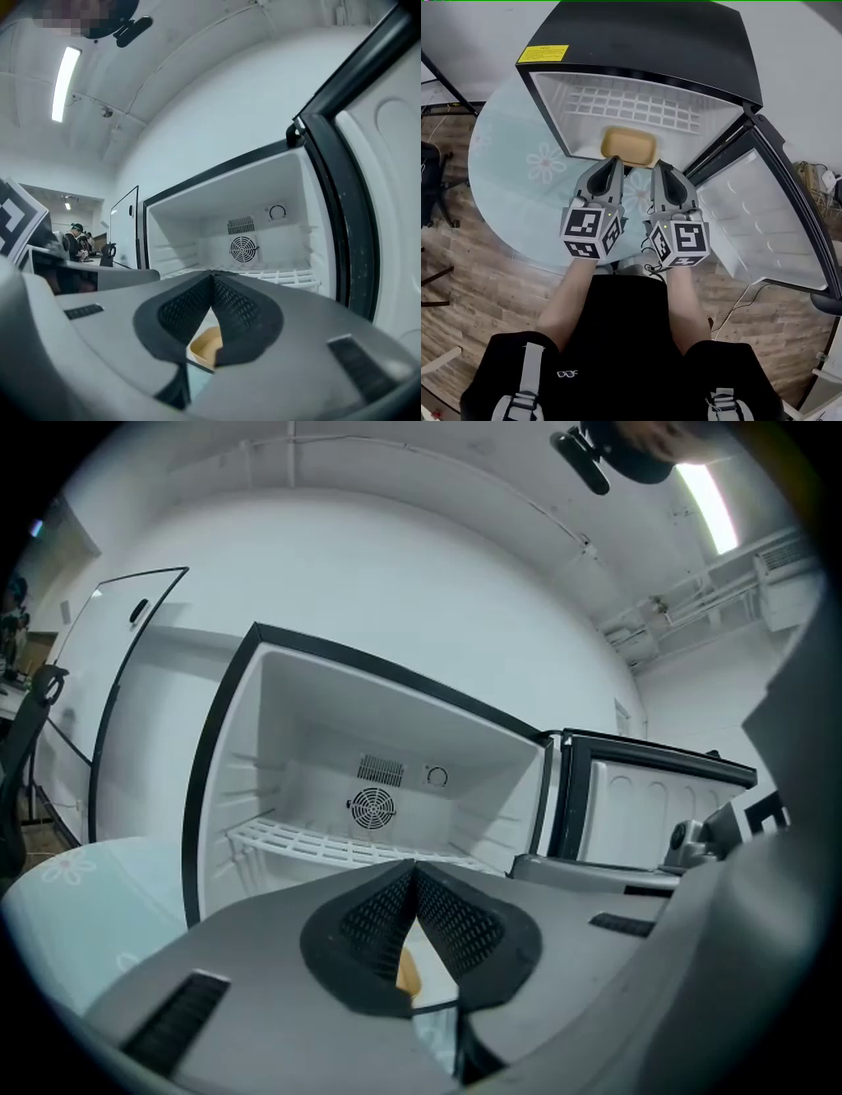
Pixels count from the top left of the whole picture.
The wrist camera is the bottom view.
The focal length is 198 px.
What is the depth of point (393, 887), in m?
0.081
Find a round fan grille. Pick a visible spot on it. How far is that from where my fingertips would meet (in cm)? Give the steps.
Where the fingertips would meet: pixel (434, 849), depth ≈ 11.0 cm
Round fan grille: pixel (372, 808), depth ≈ 37.0 cm
Ahead = object depth − fingertip depth = 37.0 − 11.0 = 26.0 cm
Right of the fingertips ≈ -10.4 cm
Down from the fingertips ≈ 4.3 cm
Straight-line distance = √(ahead² + right² + down²) = √(26.0² + (-10.4)² + 4.3²) = 28.3 cm
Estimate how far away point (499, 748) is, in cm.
28.2
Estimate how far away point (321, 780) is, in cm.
34.5
